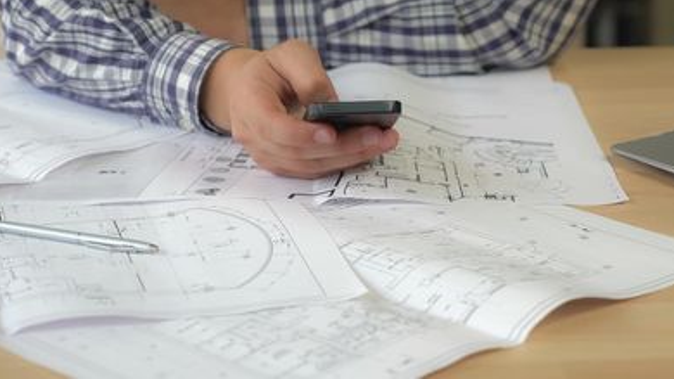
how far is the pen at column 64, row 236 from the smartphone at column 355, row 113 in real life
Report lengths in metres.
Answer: 0.23
